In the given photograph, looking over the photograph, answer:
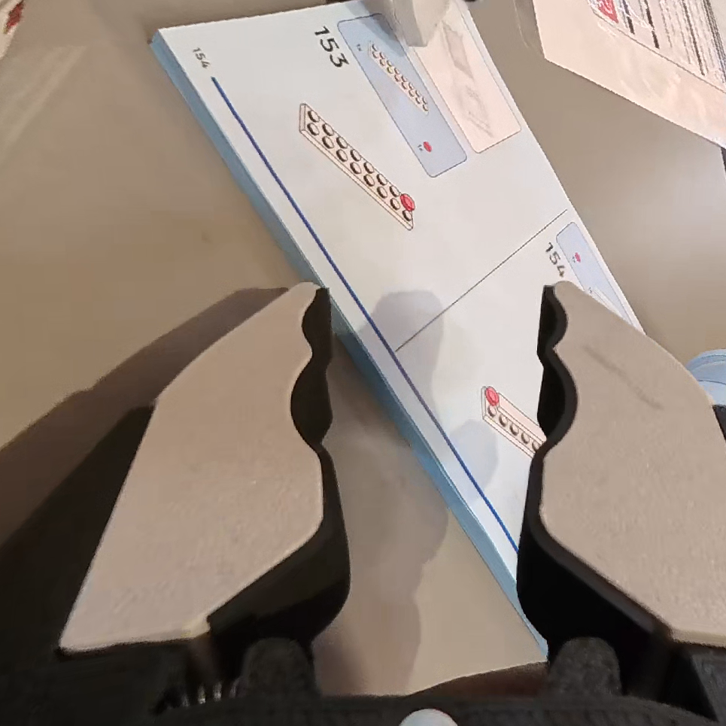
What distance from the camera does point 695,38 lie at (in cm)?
36.6

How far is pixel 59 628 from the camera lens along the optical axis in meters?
0.07

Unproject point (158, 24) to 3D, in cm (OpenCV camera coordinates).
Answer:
(-4.9, -8.5, 15.3)

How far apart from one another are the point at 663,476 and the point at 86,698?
0.225ft

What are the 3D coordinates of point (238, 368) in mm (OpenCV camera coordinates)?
(-20, 0, 104)

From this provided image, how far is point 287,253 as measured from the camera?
15.9 cm

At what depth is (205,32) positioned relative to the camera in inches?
6.12

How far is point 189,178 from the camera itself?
0.489 feet

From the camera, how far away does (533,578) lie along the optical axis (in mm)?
74

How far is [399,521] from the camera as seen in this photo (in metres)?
0.16

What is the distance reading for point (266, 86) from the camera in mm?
162

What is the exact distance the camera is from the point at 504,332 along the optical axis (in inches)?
7.58

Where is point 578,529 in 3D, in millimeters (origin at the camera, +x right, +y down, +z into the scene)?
(26, 20, 71)
